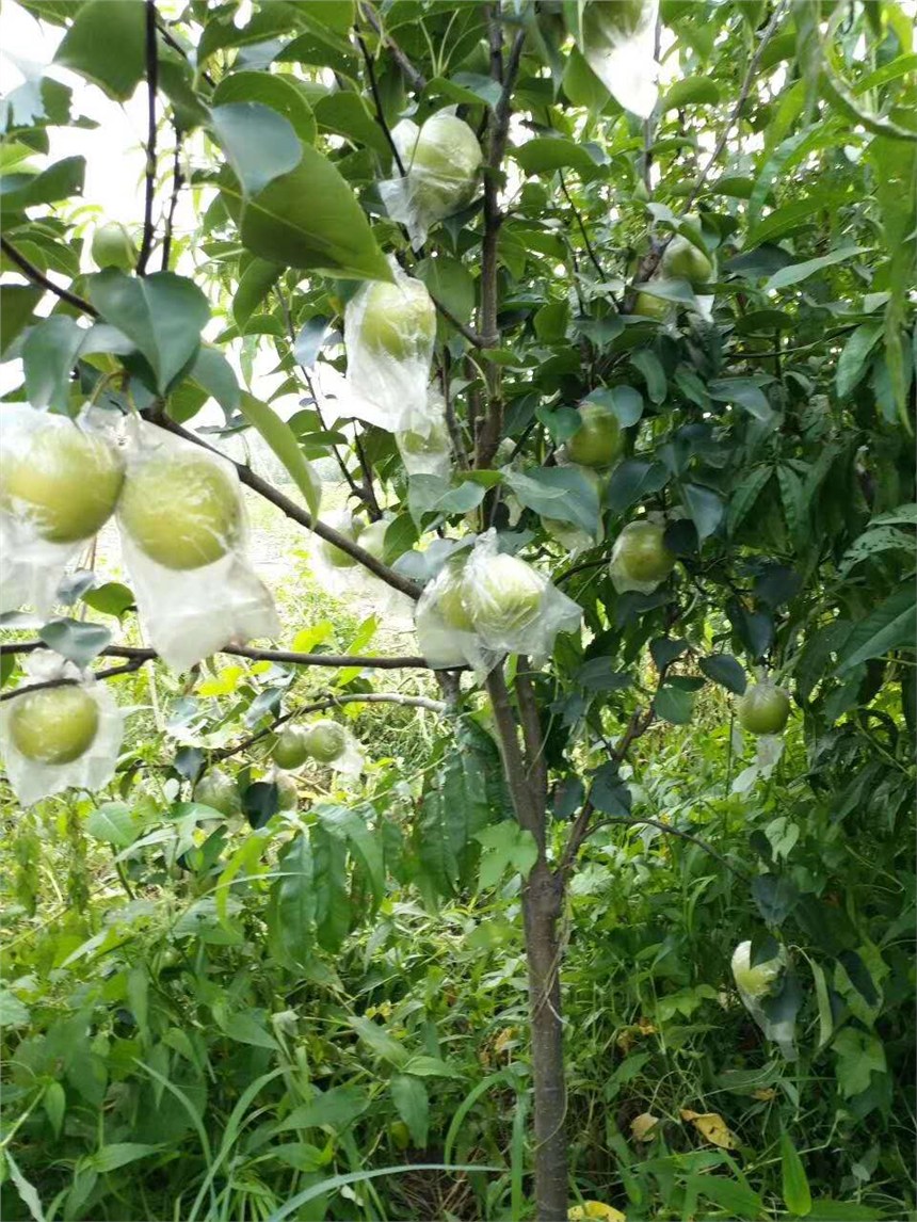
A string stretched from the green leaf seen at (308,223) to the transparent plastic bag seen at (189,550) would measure twenty-one centimetres.
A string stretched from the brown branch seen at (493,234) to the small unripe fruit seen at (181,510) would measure forty-four centimetres.
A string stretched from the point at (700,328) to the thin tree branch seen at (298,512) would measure forty-four centimetres.
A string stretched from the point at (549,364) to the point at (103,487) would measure fifty-three centimetres.
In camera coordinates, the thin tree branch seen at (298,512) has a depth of one hundred fifteen centimetres.
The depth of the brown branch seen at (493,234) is one hundred twenty-one centimetres.
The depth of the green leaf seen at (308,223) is eighty-three centimetres.
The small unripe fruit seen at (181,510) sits ninety centimetres from the camera.
